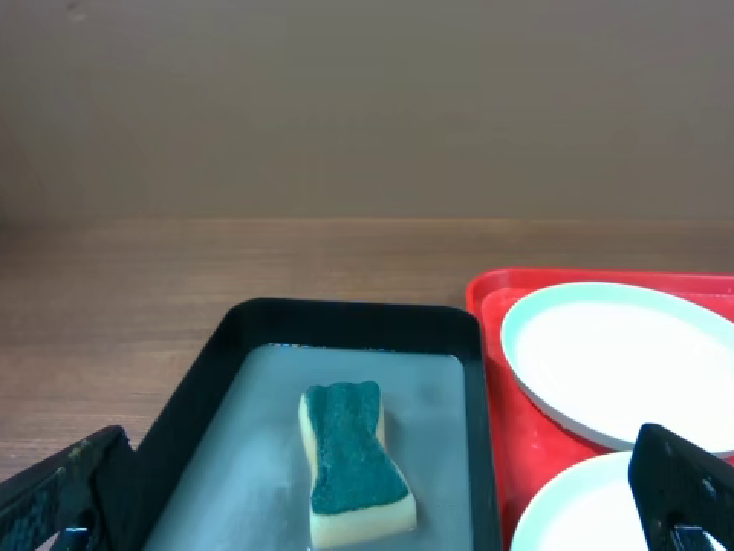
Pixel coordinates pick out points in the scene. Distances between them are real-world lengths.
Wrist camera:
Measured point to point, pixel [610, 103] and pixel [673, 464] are 56 centimeters apart.
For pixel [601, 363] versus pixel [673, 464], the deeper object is pixel [601, 363].
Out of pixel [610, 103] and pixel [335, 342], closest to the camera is pixel [335, 342].
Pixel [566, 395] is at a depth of 34 centimeters.
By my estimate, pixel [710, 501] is 7 centimeters from the camera.
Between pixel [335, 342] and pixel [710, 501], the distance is 33 centimeters.
